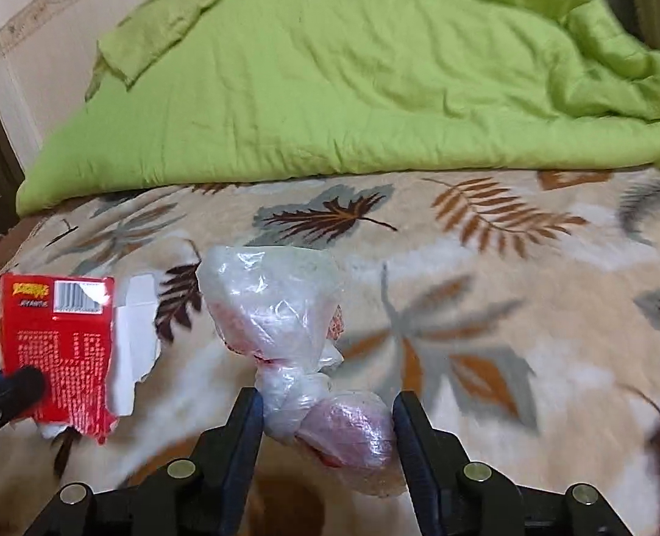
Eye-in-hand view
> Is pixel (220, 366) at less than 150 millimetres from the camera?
no
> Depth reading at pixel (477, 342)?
224 millimetres
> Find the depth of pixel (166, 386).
230 millimetres
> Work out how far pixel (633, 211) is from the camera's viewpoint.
312 millimetres
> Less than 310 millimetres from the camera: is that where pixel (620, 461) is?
yes
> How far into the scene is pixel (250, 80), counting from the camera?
451 millimetres
